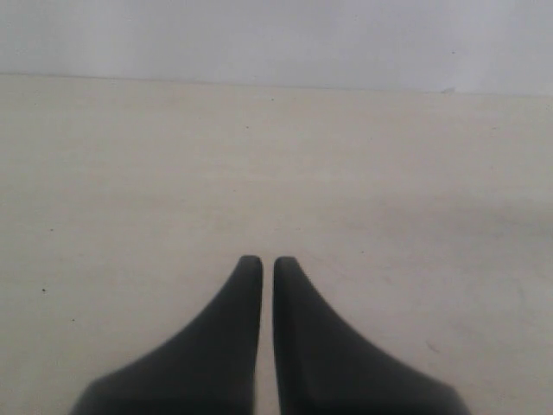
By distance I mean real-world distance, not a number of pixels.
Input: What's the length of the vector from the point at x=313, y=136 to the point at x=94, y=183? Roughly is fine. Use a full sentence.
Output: The direct distance between the point at x=313, y=136 and the point at x=94, y=183 works out to 0.27 m.
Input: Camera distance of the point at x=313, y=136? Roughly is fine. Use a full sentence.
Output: The point at x=313, y=136 sits 0.55 m from the camera.
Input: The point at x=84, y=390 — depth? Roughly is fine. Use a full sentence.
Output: As far as I can tell, the point at x=84, y=390 is 0.27 m from the camera.
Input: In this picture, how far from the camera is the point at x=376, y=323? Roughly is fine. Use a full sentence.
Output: The point at x=376, y=323 sits 0.32 m from the camera.
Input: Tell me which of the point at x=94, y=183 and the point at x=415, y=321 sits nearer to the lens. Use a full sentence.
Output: In the depth comparison of the point at x=94, y=183 and the point at x=415, y=321, the closer one is the point at x=415, y=321.
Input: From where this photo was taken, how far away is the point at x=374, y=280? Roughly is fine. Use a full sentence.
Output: The point at x=374, y=280 appears at a camera distance of 0.35 m.
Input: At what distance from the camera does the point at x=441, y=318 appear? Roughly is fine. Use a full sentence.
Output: The distance between the lens and the point at x=441, y=318 is 0.33 m.
